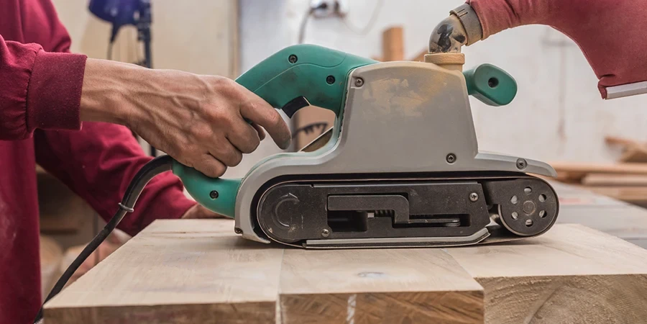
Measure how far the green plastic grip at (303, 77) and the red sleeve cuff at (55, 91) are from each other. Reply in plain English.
Straight-line distance, the green plastic grip at (303, 77) to the red sleeve cuff at (55, 91): 25.6cm.

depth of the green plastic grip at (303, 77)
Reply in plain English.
Seen from the camera, the green plastic grip at (303, 77) lies at a depth of 88.3cm.

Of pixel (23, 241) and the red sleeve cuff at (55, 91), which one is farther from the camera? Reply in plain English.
In this photo, of the red sleeve cuff at (55, 91) and pixel (23, 241), the more distant one is pixel (23, 241).

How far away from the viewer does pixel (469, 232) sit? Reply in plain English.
Relative to the camera, pixel (469, 232) sits at a depth of 84.0cm.

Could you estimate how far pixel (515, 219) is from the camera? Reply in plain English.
Seen from the camera, pixel (515, 219) lies at a depth of 84.3cm.

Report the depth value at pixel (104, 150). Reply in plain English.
The distance from the camera to pixel (104, 150) is 110.9cm.

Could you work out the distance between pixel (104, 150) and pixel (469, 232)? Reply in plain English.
The 3D distance between pixel (104, 150) and pixel (469, 232) comes to 52.9cm.

